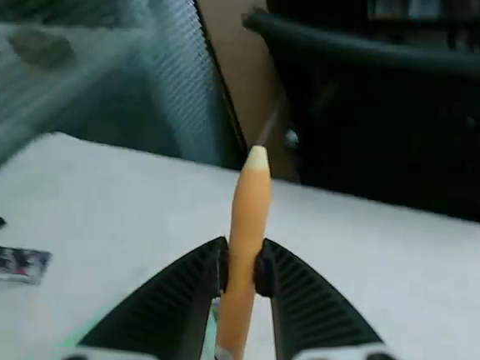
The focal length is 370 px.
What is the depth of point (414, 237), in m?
0.45
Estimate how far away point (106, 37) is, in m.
0.86
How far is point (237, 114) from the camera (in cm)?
118.9
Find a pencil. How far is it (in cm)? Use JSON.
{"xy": [246, 227], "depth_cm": 13.4}
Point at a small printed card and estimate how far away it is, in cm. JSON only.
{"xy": [14, 262], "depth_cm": 47.6}
